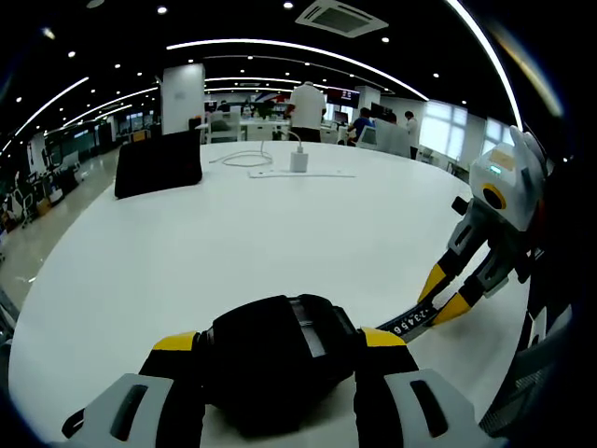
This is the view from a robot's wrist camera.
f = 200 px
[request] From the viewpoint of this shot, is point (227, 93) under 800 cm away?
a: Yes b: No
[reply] a
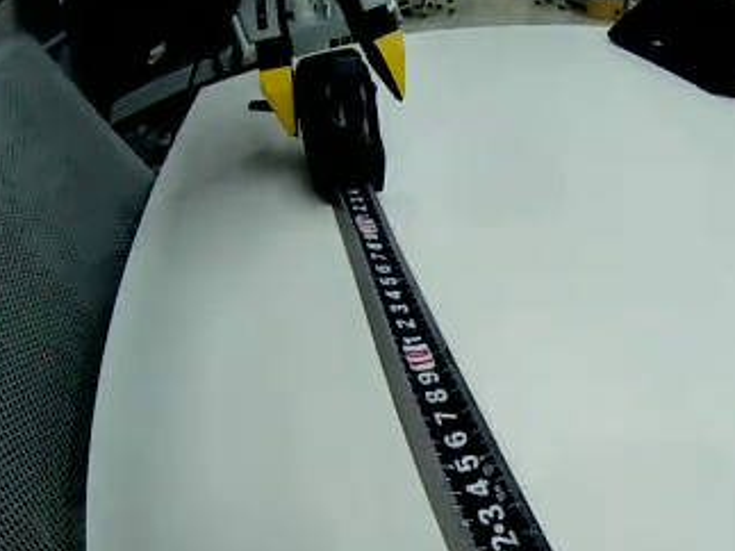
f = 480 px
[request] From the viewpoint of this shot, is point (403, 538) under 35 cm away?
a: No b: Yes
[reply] b
